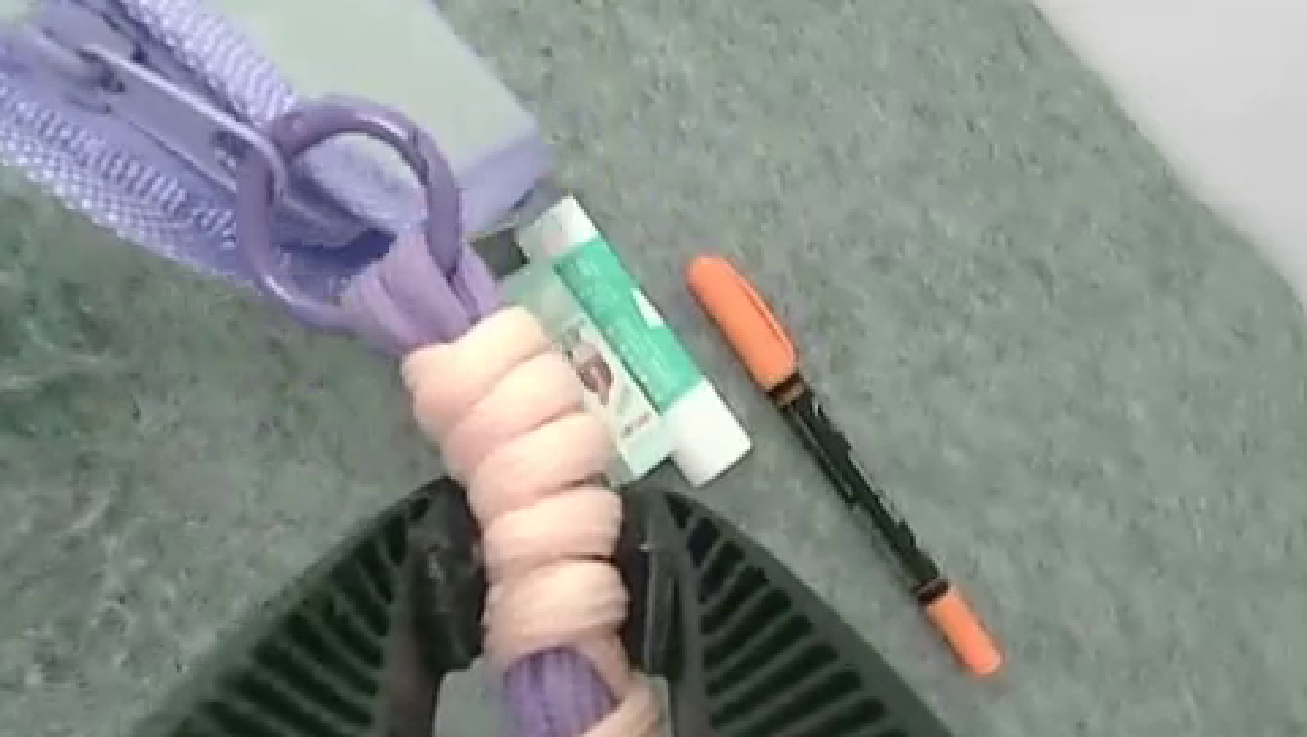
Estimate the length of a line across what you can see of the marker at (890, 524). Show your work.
True size: about 14.3 cm
Edges: (700, 258), (994, 670)
Size in pixels = sqrt((994 - 700)^2 + (670 - 258)^2) = 506 px
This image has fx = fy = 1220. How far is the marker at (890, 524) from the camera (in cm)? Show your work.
Distance from the camera = focal length * true size / size in pixels = 1220 * 14.3 / 506 = 34.5 cm
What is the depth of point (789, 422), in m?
0.351
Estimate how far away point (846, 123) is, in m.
0.407
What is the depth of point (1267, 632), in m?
0.415
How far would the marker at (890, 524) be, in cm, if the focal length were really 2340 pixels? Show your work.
Distance from the camera = focal length * true size / size in pixels = 2340 * 14.3 / 506 = 66.1 cm
